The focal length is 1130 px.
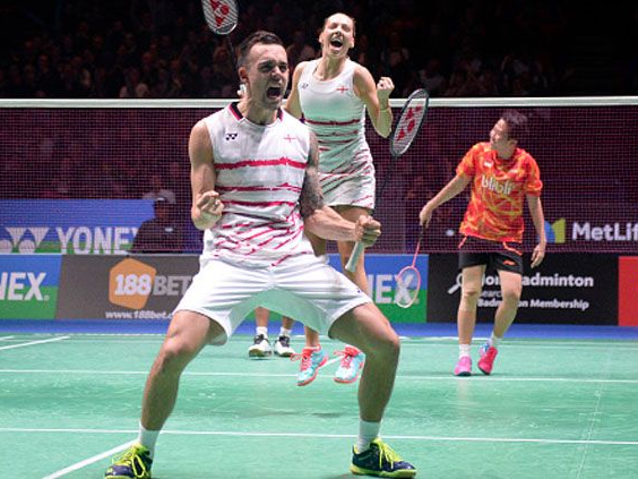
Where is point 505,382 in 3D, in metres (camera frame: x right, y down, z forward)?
(1.33, 1.02, 8.13)

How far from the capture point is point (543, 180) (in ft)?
46.4

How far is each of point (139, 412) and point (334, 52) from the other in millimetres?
2488

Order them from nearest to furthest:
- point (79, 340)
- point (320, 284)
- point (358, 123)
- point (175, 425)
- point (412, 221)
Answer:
point (320, 284), point (175, 425), point (358, 123), point (79, 340), point (412, 221)

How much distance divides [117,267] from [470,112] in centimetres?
490

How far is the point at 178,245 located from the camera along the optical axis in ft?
44.6

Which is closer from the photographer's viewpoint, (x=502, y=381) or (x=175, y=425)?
(x=175, y=425)

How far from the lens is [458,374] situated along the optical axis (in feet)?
27.8

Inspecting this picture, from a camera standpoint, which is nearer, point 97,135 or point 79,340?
point 79,340

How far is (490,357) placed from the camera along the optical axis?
28.3ft

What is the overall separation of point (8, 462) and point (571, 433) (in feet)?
9.32

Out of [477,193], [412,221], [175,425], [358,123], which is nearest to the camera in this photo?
[175,425]

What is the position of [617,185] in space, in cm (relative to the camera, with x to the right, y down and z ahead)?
(365, -66, 1392)

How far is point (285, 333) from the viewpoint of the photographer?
9699 mm

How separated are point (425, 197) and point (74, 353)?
545 cm

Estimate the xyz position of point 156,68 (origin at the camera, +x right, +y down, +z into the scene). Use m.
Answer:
(-2.63, -2.77, 18.26)

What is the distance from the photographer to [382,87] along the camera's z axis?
658cm

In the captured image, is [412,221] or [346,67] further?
[412,221]

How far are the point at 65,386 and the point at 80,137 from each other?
7.45m

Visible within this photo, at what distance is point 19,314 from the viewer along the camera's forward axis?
44.5 ft

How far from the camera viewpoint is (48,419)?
6277mm

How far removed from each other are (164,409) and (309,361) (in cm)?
294

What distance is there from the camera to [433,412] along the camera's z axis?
6.63 m
